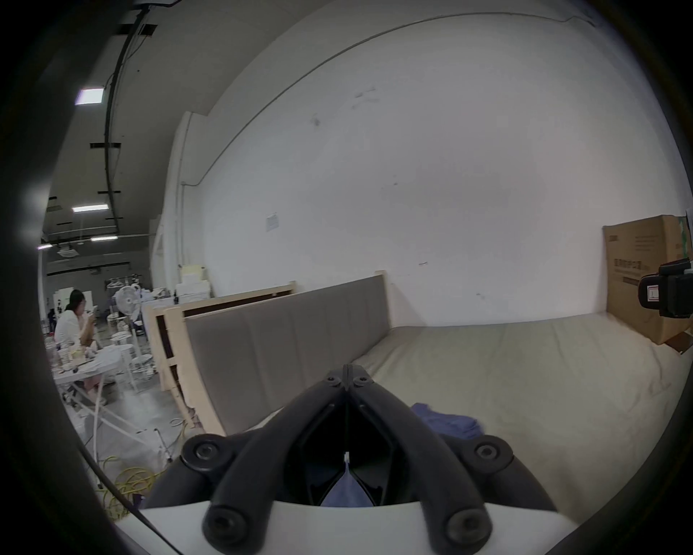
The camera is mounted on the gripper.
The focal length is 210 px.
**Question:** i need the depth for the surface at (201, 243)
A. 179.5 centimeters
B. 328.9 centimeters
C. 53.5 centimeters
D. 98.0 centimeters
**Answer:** B. 328.9 centimeters

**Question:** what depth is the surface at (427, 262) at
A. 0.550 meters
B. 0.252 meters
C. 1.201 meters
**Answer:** C. 1.201 meters

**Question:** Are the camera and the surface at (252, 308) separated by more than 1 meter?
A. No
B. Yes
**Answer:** A. No

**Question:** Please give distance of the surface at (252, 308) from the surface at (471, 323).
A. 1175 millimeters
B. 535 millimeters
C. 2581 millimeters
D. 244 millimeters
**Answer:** A. 1175 millimeters

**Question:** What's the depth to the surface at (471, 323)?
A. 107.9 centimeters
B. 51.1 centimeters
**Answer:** A. 107.9 centimeters

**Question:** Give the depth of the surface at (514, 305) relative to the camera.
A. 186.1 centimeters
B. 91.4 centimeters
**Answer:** B. 91.4 centimeters

